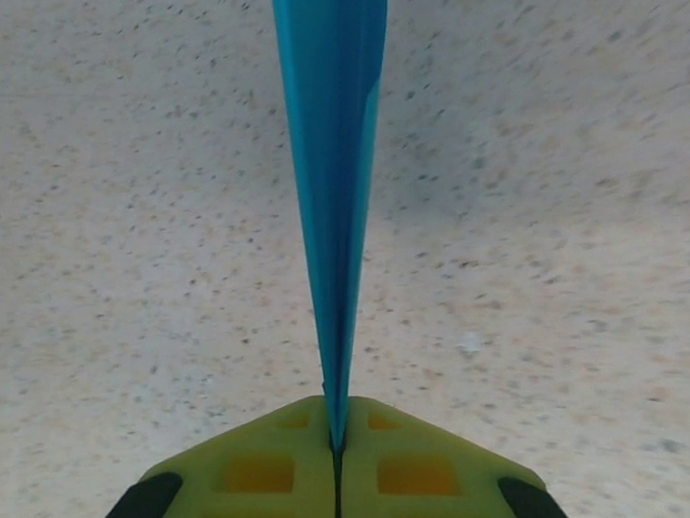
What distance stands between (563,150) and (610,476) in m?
0.12

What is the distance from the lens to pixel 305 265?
0.21m

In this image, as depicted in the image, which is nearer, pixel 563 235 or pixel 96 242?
pixel 563 235

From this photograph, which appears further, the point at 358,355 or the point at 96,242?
the point at 96,242

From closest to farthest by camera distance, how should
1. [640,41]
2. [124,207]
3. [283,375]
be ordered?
[640,41]
[283,375]
[124,207]

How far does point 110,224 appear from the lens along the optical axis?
9.58 inches

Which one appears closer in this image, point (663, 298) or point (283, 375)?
point (663, 298)

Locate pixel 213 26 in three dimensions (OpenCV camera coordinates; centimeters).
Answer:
(-6.1, -10.8, 22.1)

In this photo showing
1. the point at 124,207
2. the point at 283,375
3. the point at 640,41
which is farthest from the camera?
the point at 124,207

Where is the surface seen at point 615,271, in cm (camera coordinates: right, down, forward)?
(9.5, 0.4, 17.3)

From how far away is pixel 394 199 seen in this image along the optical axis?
0.20 meters

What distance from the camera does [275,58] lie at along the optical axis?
211 mm

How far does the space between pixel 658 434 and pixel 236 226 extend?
18.2 centimetres

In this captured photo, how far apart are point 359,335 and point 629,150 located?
0.398ft

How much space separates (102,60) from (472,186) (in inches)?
7.74

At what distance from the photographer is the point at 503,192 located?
0.603 feet

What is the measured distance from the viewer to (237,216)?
220mm

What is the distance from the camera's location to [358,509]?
59 millimetres

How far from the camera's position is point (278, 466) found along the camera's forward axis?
71 mm

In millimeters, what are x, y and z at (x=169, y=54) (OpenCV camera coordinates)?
(-85, -99, 229)

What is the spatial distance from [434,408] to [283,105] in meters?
0.14

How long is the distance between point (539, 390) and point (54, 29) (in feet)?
0.97

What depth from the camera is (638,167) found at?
0.17 m
